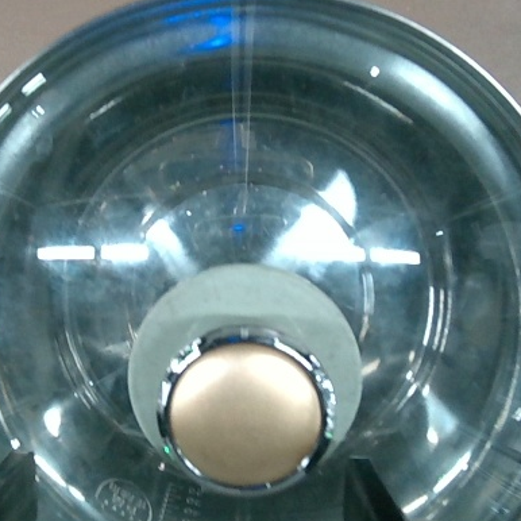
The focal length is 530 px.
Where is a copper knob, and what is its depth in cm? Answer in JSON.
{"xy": [242, 412], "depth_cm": 12.7}
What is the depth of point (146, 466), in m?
0.21
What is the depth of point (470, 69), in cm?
16.6
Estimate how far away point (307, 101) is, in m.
0.19
